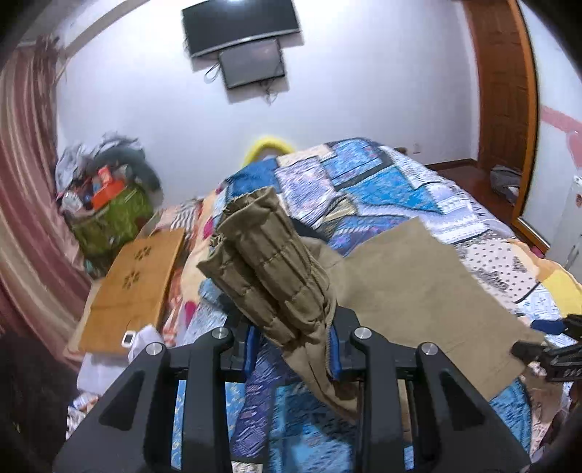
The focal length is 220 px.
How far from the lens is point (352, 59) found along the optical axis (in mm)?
1186

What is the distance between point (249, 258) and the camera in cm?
8.4

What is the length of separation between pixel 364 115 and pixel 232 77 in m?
0.973

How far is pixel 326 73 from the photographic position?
4.064 feet

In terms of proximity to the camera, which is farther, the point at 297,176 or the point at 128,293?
the point at 297,176

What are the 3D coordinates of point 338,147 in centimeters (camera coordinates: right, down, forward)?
(17.1, -33.4, 79.8)

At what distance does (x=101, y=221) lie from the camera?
1.066 m

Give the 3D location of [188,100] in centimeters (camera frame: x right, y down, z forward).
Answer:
(-71.1, -90.7, 119.9)

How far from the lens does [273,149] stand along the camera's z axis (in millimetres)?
1487

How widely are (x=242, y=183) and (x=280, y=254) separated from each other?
0.730 m

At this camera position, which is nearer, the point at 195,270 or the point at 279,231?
the point at 279,231

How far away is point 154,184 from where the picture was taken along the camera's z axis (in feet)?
4.633

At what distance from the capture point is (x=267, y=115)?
1362 millimetres

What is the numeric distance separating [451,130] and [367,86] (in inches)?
40.56

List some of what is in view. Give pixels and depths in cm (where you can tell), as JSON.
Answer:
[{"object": "wooden board", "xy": [135, 277], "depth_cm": 57.0}, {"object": "khaki pants", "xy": [418, 287], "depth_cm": 24.1}, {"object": "wooden door", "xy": [506, 91]}, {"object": "patchwork quilt", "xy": [382, 189], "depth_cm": 54.4}]

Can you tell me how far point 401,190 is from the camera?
0.548 m

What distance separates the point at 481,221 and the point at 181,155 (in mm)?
1700

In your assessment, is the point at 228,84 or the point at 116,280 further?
the point at 228,84
